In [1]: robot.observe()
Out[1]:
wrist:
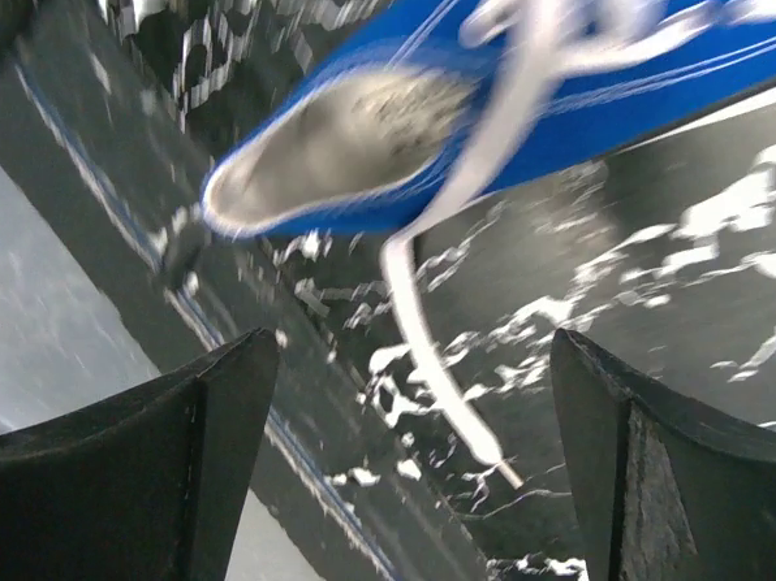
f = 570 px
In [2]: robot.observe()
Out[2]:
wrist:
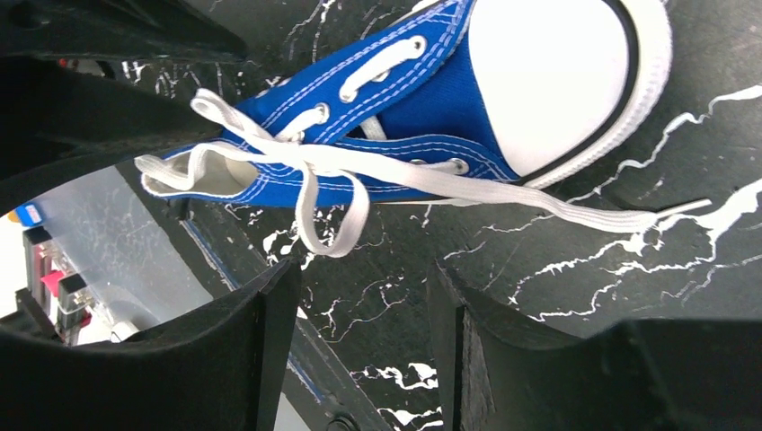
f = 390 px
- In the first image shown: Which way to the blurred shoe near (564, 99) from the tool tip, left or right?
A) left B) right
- B
